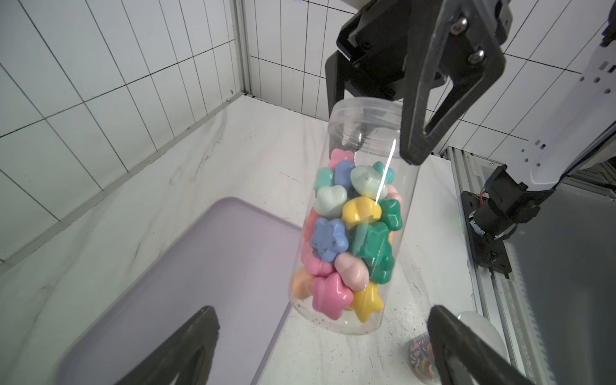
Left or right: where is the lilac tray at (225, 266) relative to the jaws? left
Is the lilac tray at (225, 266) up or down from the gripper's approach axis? down
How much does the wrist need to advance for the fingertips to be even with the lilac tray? ~7.7 inches
